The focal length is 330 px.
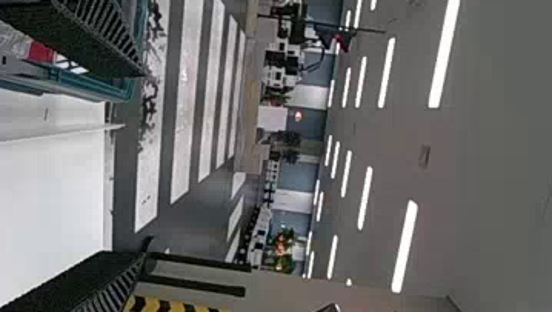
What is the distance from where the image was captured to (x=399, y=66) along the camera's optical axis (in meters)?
5.563

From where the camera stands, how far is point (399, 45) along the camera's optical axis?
5736 millimetres

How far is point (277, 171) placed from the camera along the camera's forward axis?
1363.1cm

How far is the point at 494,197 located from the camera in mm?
2614

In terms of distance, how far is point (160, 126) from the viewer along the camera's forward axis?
8.921 feet

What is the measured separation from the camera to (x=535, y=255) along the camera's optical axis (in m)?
2.119

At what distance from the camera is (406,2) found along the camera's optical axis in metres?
5.605

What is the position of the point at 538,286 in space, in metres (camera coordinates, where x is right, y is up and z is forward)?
(1.604, -0.800, 2.055)

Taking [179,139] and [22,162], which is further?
[179,139]

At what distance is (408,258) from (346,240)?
3578 millimetres

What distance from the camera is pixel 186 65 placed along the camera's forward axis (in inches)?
124.54

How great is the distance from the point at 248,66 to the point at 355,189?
3553mm

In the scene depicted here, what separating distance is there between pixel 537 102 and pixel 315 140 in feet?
36.253

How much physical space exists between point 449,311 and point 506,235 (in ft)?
2.837

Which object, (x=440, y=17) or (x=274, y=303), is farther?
(x=440, y=17)

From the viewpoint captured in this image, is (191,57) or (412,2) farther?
(412,2)

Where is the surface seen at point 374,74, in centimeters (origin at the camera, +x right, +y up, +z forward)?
(211.2, 175.8, 729.5)

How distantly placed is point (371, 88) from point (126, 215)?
20.392 feet

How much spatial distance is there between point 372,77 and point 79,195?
746.5 centimetres

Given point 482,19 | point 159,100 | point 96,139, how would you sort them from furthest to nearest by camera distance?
point 482,19 > point 159,100 > point 96,139

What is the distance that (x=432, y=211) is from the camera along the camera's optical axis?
359.3 cm

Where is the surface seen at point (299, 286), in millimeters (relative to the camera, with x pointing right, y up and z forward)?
(202, -1162, 2934)

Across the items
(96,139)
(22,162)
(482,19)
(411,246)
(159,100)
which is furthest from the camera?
(411,246)
